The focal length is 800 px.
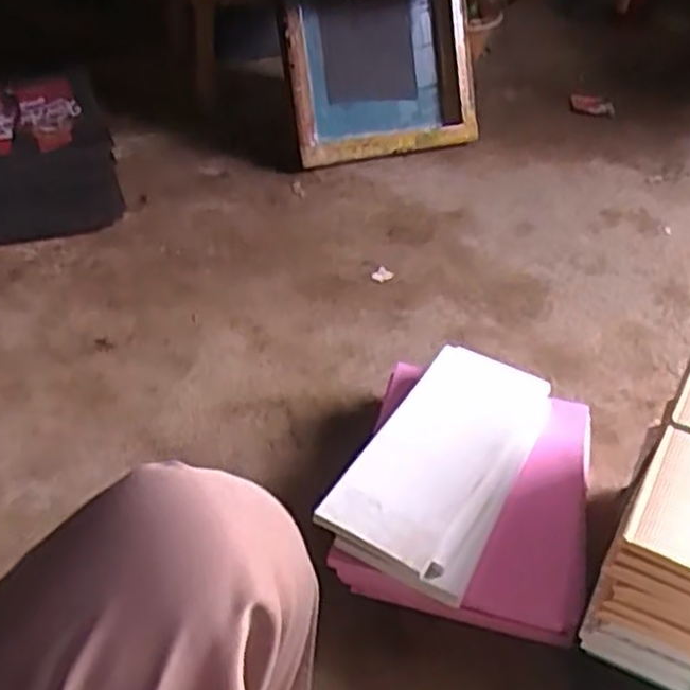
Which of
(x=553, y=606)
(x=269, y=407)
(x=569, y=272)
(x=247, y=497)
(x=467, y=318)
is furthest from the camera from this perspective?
(x=569, y=272)

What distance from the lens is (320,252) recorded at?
1.207m

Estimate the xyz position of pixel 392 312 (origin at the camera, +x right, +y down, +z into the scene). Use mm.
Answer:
(68, -47, 1140)

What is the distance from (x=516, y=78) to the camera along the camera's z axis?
1.739m

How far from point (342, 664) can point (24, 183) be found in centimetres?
82.8

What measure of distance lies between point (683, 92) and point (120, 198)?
1.346m

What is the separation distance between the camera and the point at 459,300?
117.2 centimetres

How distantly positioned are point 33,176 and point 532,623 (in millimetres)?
918

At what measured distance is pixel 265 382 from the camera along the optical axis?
3.361ft

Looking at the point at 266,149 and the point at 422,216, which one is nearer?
the point at 422,216

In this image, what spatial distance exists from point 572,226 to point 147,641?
118.2 centimetres

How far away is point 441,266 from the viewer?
1.231 m

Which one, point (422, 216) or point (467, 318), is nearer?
point (467, 318)

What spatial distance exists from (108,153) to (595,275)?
77.0cm

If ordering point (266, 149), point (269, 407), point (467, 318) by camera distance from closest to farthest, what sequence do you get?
point (269, 407)
point (467, 318)
point (266, 149)

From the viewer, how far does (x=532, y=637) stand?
73.4 centimetres

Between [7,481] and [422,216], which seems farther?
[422,216]

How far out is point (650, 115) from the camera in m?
1.719

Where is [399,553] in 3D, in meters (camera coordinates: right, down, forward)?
(0.047, 0.182, 0.698)

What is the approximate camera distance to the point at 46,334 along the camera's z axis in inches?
40.78

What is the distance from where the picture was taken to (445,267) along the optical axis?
1232 millimetres

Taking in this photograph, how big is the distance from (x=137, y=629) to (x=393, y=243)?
1005 mm

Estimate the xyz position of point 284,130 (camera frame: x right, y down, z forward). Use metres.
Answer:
(-0.123, -0.437, 1.618)
